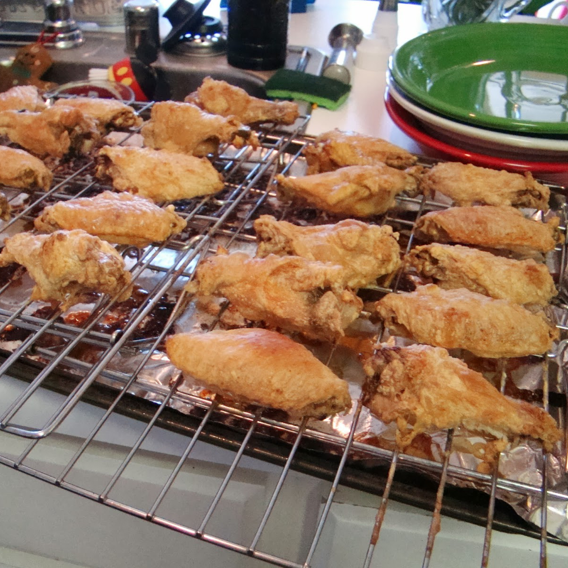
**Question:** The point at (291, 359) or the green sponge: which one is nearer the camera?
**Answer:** The point at (291, 359).

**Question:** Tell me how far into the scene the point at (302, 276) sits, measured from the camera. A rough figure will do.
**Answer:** 25 inches.

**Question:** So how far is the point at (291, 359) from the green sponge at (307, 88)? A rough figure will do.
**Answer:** 19 inches.

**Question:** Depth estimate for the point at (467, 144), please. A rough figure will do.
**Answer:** 31 inches.

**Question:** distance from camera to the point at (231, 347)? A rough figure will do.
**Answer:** 23 inches.

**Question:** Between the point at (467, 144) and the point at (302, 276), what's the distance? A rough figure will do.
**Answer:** 11 inches.

